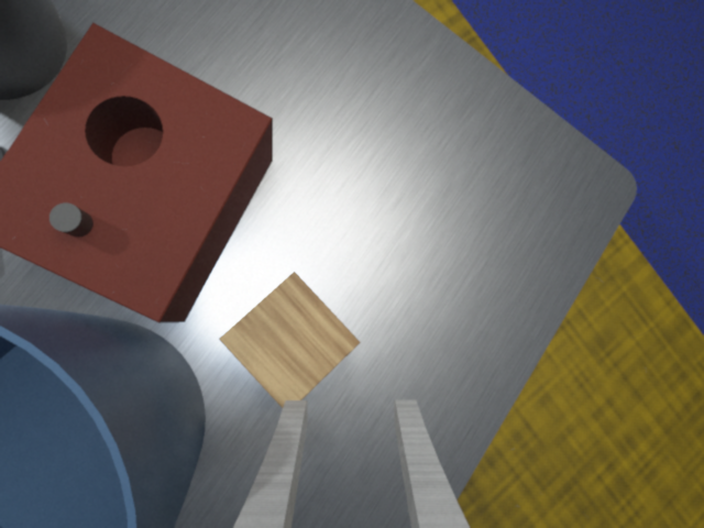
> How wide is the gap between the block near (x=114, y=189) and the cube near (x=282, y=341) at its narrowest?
2 centimetres
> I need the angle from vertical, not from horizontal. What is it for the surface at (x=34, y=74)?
8 degrees
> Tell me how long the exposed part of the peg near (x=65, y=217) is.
1 centimetre
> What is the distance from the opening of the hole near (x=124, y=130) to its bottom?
3 centimetres
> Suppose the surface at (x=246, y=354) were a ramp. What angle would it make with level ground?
0 degrees
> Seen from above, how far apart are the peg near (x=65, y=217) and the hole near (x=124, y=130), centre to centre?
3 centimetres
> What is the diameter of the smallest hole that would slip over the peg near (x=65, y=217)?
1 centimetre
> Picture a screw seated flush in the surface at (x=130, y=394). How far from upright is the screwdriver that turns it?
89 degrees
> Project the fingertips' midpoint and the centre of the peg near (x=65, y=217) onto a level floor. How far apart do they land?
11 centimetres
